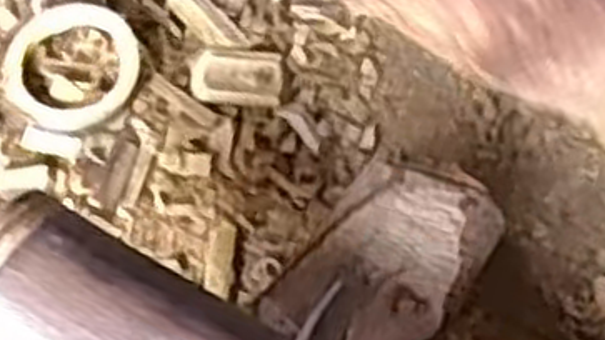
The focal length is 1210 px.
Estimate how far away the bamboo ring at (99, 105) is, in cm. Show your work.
Edges: (0, 69), (141, 69)
Physical span ≈ 7.5 cm
Span in the image = 141 - 0 = 141 px
Depth = focal length × physical span / span in the image = 1210 × 7.5 / 141 = 64.4 cm
